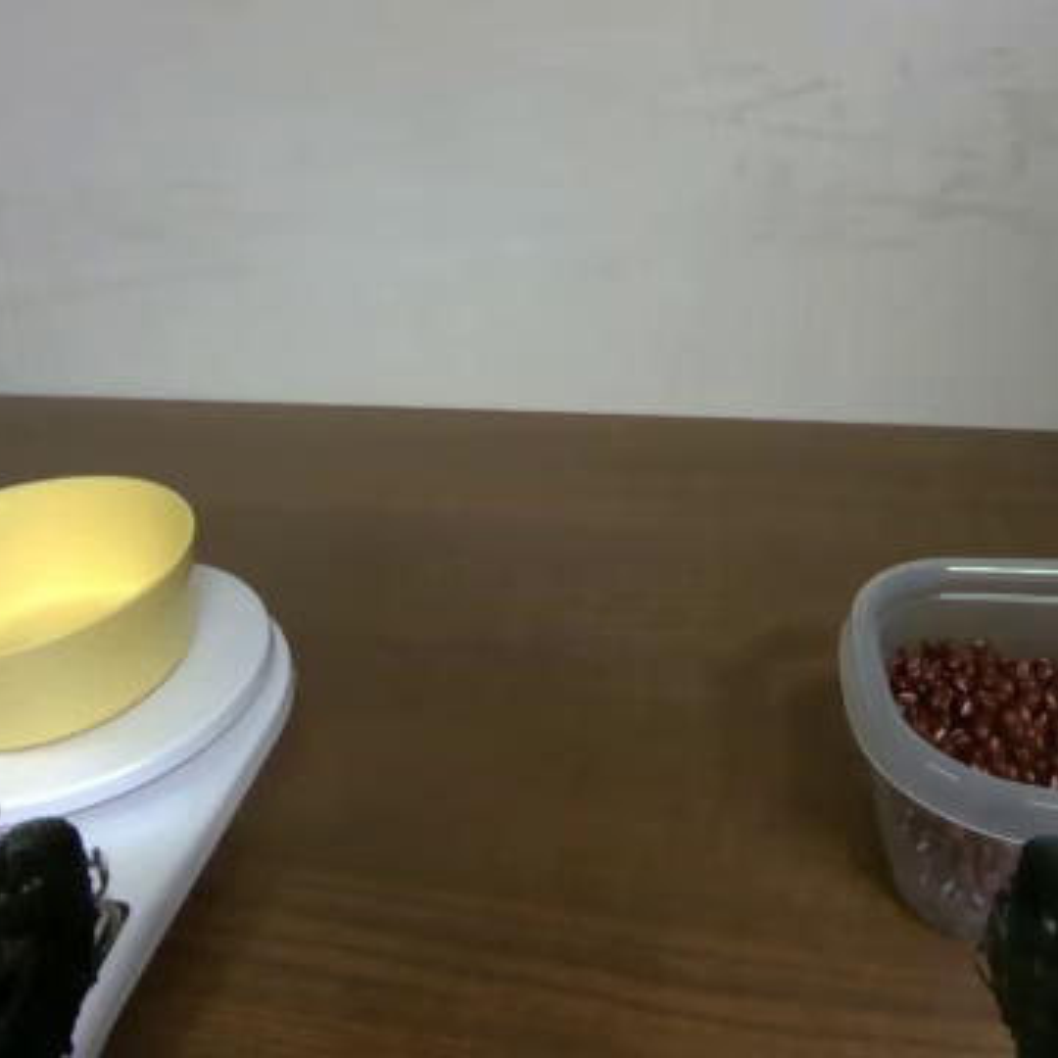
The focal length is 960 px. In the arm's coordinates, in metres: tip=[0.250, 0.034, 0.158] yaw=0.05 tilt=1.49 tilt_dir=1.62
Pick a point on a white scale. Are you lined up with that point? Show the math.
White scale: pixel (142, 780)
Where the gripper would land, going straight down: below the image
Gap right in the image ≈ -0.139 m
Gap up in the image ≈ 0.161 m
Image right, in the arm's axes = (cos(yaw), sin(yaw)) = (cos(0.05), sin(0.05)) = (0.999, 0.050)
Image up, in the arm's axes = (-sin(yaw), cos(yaw)) = (-0.050, 0.999)
Move = gap right · image right + gap up · image up = -0.139 · (0.999, 0.050) + 0.161 · (-0.050, 0.999) = (-0.147, 0.154) m
New position = tip + move = (0.250, 0.034) + (-0.147, 0.154) = (0.103, 0.188) m
Length of the move = √((-0.147)² + 0.154²) = 0.213 m
Lined up (within 0.02 m)? 0.213 ≥ 0.02, so no
